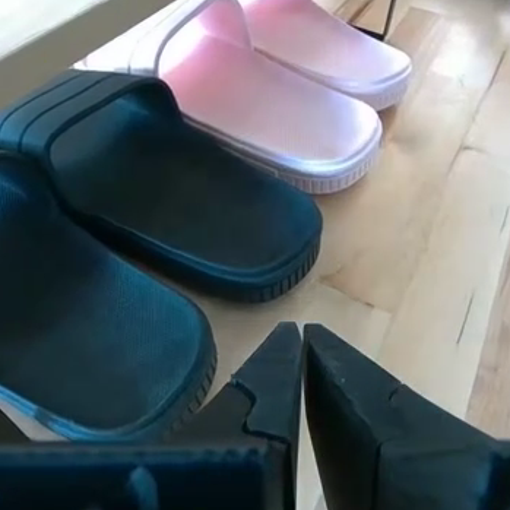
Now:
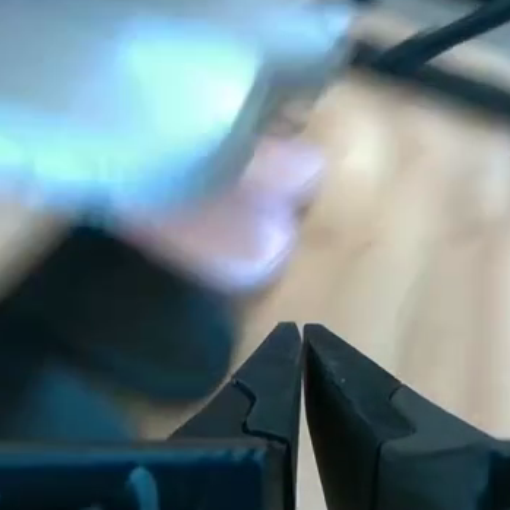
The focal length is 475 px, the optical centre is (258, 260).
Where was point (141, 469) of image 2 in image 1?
on the gripper
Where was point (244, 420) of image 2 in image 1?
on the gripper
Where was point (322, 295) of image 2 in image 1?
[414, 199]
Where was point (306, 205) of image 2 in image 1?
[392, 108]
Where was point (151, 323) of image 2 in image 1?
[225, 217]
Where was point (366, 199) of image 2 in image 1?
[460, 102]
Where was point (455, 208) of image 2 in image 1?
out of view
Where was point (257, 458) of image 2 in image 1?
on the gripper
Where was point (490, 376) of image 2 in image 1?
out of view
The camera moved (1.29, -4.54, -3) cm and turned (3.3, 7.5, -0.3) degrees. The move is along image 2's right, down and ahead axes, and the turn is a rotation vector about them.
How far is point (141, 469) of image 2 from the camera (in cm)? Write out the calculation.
In image 1: it moves with the camera, so can't triangulate
Depth by eye ≈ 3.5 cm
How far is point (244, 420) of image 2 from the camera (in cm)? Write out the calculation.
In image 1: it moves with the camera, so can't triangulate
Depth by eye ≈ 6.3 cm
